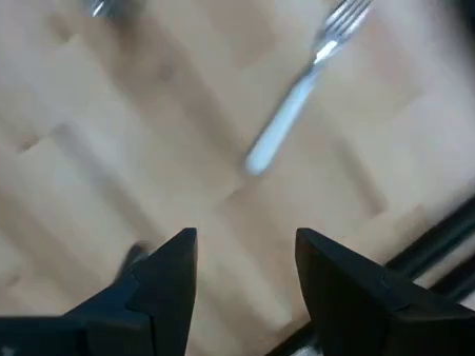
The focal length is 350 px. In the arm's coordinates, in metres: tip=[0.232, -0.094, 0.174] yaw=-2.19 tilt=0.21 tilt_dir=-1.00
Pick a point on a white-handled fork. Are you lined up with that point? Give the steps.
White-handled fork: at (290, 97)
Going straight down, the gripper lands at: (218, 175)
Gap right in the image: about 0.060 m
Gap up in the image: about 0.065 m
Image right, in the arm's axes = (cos(yaw), sin(yaw)) = (cos(-2.19), sin(-2.19)) = (-0.580, -0.814)
Image up, in the arm's axes = (-sin(yaw), cos(yaw)) = (0.814, -0.580)
Move = gap right * image right + gap up * image up = 0.060 * (-0.580, -0.814) + 0.065 * (0.814, -0.580) = (0.018, -0.087) m
New position = tip + move = (0.232, -0.094) + (0.018, -0.087) = (0.250, -0.181) m
Length of the move = sqrt(0.018^2 + (-0.087)^2) = 0.089 m
Lined up (within 0.02 m)? 0.089 >= 0.02, so no
